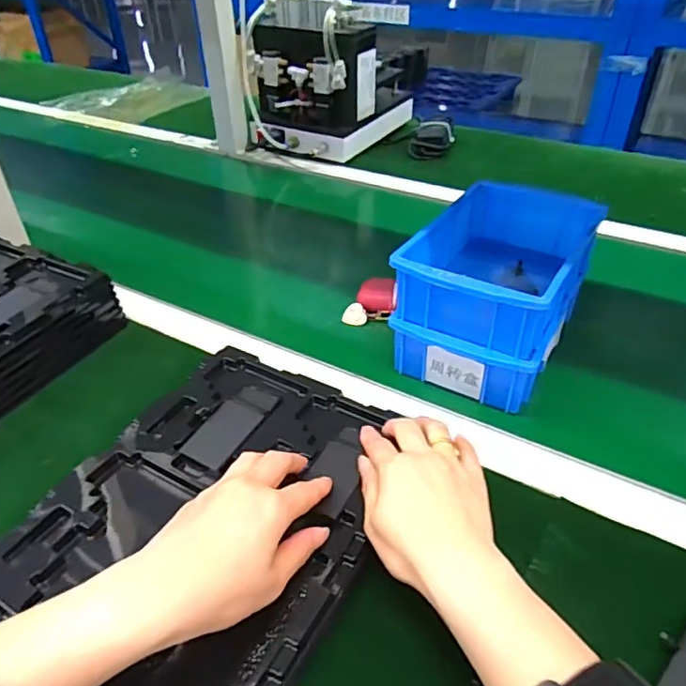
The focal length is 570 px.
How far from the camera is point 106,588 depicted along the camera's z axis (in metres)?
0.273

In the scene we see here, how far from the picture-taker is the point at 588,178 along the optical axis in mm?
988

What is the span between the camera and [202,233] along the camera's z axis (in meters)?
1.097

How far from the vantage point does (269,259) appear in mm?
1102

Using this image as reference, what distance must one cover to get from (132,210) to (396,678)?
0.943 meters

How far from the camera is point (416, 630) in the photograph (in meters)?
0.349

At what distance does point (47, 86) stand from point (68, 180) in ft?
3.102

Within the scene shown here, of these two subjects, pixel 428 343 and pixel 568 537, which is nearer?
pixel 568 537

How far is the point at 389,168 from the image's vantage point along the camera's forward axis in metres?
1.034

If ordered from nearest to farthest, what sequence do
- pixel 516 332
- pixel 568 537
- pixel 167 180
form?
pixel 568 537 → pixel 516 332 → pixel 167 180

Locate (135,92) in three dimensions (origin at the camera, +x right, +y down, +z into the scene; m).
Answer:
(-0.487, -0.588, 1.333)

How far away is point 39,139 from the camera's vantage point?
0.938 meters

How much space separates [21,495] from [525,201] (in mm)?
526

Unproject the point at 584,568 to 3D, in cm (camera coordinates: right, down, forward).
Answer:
(16.1, 15.0, 37.6)

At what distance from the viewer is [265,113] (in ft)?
3.205

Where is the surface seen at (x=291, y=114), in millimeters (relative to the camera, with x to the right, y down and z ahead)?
(-88, -390, 973)

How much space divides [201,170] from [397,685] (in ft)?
3.129

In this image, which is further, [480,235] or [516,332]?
[480,235]

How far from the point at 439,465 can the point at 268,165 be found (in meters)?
0.749

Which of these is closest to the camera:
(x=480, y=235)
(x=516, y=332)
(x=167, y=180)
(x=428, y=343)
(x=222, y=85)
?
(x=516, y=332)

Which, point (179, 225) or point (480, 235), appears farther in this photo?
point (179, 225)

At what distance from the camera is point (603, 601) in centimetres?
35.7

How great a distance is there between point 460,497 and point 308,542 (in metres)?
0.098
